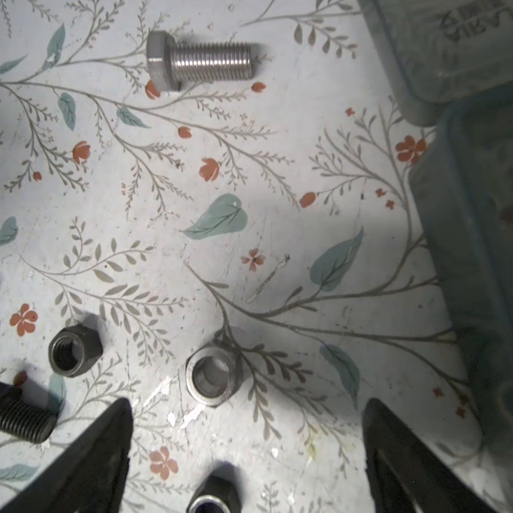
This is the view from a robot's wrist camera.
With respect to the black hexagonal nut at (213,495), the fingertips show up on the right side of the frame.
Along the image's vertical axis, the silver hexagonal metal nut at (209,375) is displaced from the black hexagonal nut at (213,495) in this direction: up.
